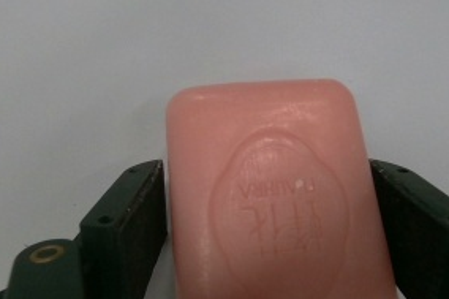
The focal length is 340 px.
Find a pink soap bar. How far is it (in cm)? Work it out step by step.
Position in the image: (286, 280)
Edges: (172, 229), (379, 214)
Size in pixels = √((379 − 172)² + (229 − 214)²) = 208 px
Actual size ≈ 4.8 cm
Distance = focal length × actual size / size in pixels = 340 × 4.8 / 208 = 7.8 cm
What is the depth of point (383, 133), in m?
0.12
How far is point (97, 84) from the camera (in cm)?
12.0
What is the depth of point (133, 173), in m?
0.09
